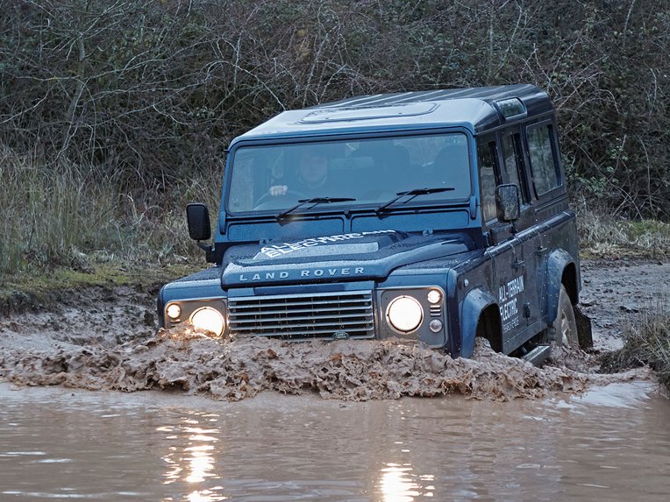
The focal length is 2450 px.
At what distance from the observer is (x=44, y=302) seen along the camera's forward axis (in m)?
20.0

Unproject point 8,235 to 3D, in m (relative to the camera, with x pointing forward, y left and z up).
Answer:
(21.78, 2.91, 0.14)

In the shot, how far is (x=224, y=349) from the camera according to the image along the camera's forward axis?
13.1m

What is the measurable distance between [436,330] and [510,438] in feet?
4.79

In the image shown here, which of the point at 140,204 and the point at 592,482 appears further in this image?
the point at 140,204

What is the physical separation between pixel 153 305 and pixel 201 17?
11.8 m

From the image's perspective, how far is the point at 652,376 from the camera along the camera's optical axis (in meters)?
14.7

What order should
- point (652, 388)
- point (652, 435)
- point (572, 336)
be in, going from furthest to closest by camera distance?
point (572, 336), point (652, 388), point (652, 435)

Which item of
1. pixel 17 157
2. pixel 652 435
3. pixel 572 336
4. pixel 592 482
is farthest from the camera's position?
pixel 17 157

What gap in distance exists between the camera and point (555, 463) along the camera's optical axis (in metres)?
10.7

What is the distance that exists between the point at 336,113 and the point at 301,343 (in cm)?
332

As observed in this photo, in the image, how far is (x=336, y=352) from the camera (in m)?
12.9

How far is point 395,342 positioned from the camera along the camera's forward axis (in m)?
12.9

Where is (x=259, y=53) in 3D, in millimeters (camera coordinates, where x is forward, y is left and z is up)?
(32719, 1013, 2636)

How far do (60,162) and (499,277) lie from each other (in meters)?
13.9

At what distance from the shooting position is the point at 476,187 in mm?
14609

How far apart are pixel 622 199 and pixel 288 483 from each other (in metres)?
24.9

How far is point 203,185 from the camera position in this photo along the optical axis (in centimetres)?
2917

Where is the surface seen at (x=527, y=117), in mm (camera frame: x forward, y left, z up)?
(17422, -1369, 948)

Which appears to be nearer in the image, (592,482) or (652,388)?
(592,482)

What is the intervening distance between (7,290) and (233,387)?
721 centimetres

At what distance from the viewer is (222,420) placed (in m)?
12.1

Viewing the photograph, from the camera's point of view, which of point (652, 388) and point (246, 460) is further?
point (652, 388)
